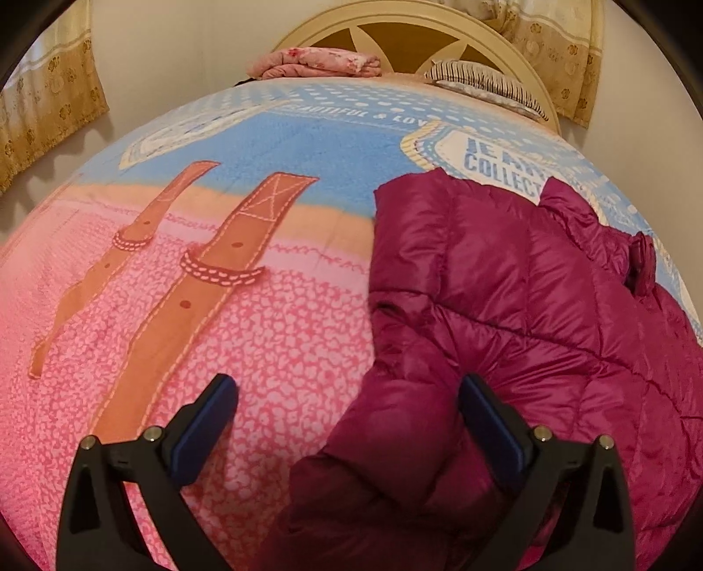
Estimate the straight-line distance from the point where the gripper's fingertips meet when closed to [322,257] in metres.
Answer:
0.065

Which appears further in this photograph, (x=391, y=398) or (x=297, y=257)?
(x=297, y=257)

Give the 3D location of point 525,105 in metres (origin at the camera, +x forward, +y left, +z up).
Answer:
(0.748, -0.815, 0.870)

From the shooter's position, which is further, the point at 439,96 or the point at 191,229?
the point at 439,96

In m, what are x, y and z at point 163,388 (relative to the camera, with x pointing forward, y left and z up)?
(0.100, 0.084, -0.042)

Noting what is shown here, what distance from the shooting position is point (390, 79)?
2.730 feet

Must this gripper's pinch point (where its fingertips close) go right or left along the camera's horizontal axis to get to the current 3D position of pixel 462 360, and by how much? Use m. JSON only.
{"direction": "right", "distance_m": 0.049}

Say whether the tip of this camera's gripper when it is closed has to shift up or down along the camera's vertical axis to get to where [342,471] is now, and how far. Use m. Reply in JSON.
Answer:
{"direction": "down", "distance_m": 0.024}

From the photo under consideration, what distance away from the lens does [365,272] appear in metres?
0.149

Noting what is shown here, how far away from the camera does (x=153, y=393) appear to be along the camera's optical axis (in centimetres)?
9.8

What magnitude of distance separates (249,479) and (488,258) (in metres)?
0.140

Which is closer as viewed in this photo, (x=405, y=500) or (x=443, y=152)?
(x=405, y=500)

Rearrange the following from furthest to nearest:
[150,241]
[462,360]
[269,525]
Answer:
[150,241] → [462,360] → [269,525]

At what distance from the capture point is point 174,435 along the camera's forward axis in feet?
0.201

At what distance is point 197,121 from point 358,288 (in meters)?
0.536

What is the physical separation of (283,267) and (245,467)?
10.5 cm

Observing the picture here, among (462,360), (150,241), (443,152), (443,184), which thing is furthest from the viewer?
(443,152)

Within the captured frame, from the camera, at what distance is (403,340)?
10.1 centimetres

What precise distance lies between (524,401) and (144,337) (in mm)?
188

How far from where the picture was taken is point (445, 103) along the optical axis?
545 mm

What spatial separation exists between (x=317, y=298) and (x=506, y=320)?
0.301ft

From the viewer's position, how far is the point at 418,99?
52.6 cm

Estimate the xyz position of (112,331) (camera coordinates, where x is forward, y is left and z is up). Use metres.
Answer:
(0.117, 0.140, -0.019)

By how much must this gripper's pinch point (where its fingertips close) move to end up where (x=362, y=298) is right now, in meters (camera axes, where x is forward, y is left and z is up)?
(0.006, -0.010, 0.036)

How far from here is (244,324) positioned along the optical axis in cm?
12.5

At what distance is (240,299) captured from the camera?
0.439ft

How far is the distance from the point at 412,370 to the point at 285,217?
136 mm
